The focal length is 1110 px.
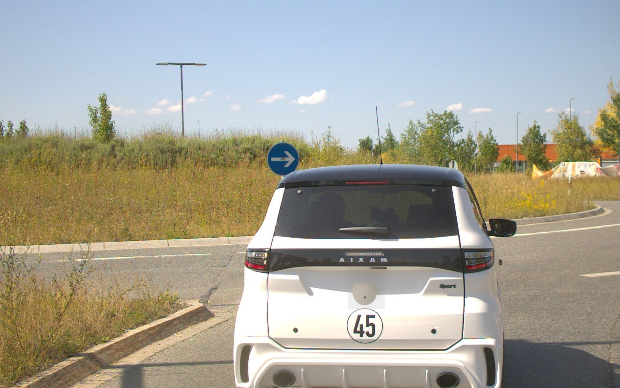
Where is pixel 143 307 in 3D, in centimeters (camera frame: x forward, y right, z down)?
(998, -148, 105)

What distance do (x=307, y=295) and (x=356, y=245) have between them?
39 centimetres

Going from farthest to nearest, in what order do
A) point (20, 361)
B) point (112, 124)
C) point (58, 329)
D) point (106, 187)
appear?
point (112, 124) → point (106, 187) → point (58, 329) → point (20, 361)

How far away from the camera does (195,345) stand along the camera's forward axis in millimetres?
8949

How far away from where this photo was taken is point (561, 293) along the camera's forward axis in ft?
37.8

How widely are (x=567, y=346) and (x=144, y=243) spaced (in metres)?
10.0

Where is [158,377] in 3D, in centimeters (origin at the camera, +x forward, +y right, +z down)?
(769, -104, 129)

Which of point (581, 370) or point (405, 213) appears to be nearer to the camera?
point (405, 213)

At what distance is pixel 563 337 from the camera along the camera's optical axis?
9051 mm

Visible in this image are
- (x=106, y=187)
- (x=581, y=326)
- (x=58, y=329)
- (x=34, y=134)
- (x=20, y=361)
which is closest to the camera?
(x=20, y=361)

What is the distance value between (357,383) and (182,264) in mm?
9364

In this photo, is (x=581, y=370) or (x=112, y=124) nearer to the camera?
(x=581, y=370)

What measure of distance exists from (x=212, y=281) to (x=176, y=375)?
537 centimetres

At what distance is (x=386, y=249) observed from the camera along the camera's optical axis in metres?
5.91

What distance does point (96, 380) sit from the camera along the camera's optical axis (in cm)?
761

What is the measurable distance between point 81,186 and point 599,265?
39.2 feet

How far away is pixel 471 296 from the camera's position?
5.85 m

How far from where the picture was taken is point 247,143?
27.0m

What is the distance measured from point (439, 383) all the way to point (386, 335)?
384mm

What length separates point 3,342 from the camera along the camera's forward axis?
7395 millimetres

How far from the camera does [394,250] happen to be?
5894 mm

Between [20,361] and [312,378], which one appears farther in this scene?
[20,361]

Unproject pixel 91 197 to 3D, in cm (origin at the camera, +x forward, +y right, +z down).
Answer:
(2098, -411, 14)
